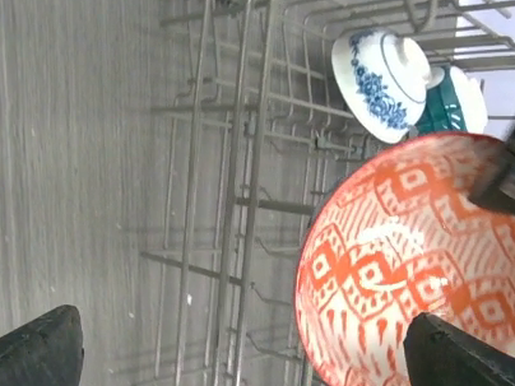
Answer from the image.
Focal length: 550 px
What is the distance between the camera and the red-patterned bowl @ (x=412, y=254)? -> The camera is 26.5 centimeters from the red-patterned bowl @ (x=412, y=254).
How wide must the gripper open to fit around the blue-and-white floral bowl @ (x=381, y=70)? -> About 9.1 centimeters across.
What's the depth to the blue-and-white floral bowl @ (x=381, y=70)? -> Somewhere near 50.5 centimeters.
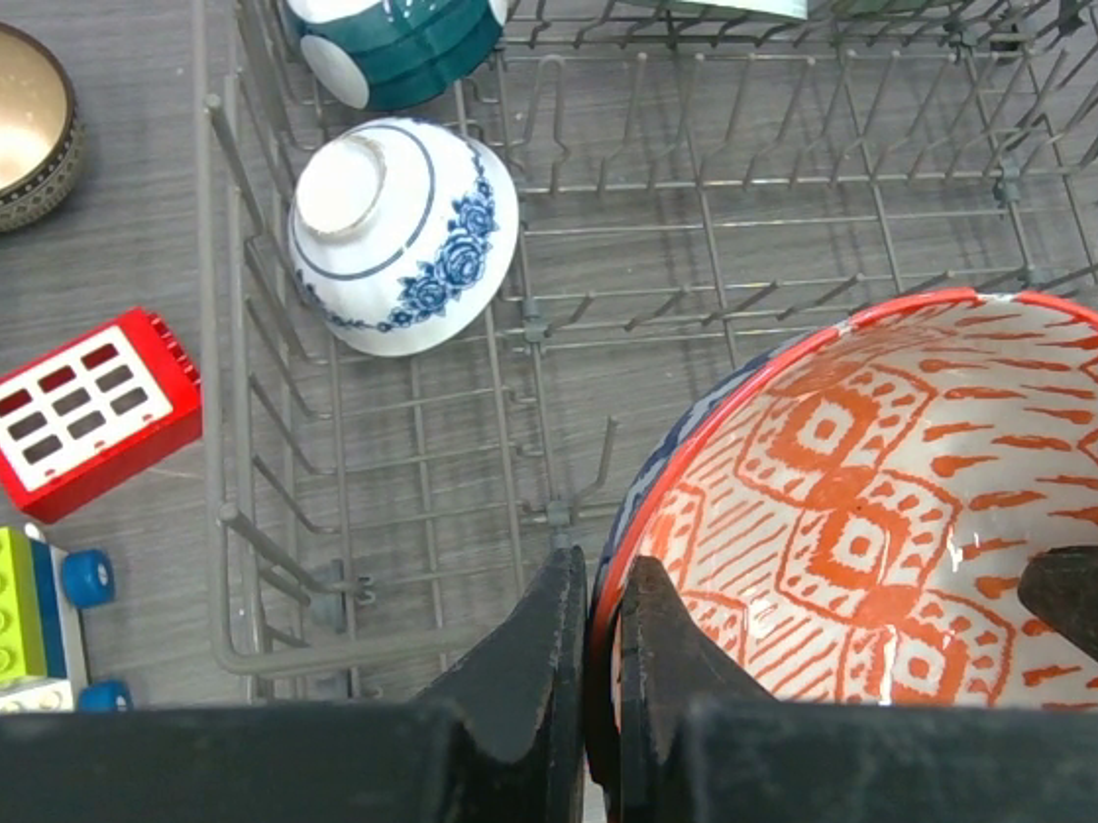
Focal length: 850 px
What is the distance between the camera and the red block? -> The camera is 40.5 centimeters from the red block.
What's the depth to the blue-and-white floral bowl @ (x=407, y=205)? -> Somewhere near 36.7 centimeters.
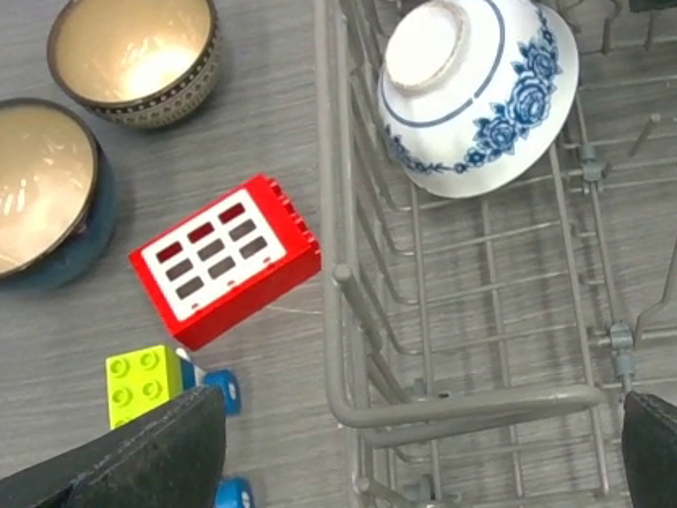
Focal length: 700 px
What is the distance between the camera and the red block @ (x=234, y=255)? -> The camera is 41.5 centimeters from the red block @ (x=234, y=255).
What's the depth to the blue-and-white floral bowl @ (x=478, y=72)? -> Somewhere near 33.9 centimeters.
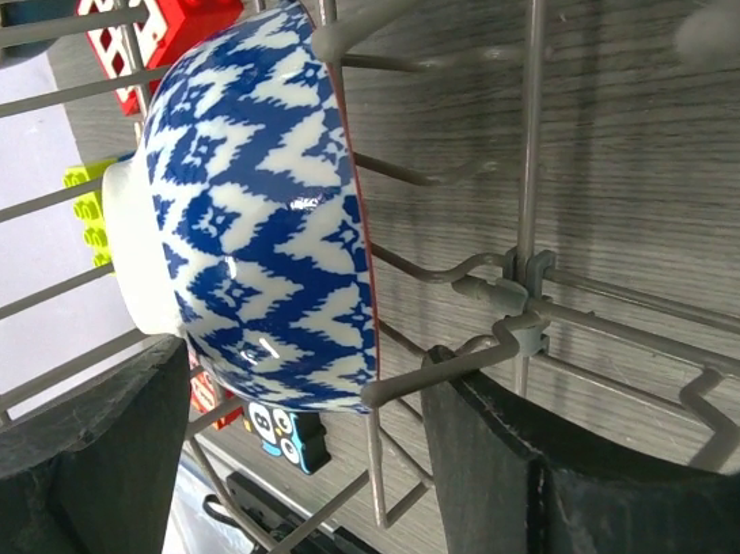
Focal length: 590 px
What is the distance between the camera and the blue diamond-patterned bowl @ (x=253, y=181)? -> The camera is 11.6 centimeters from the blue diamond-patterned bowl @ (x=253, y=181).
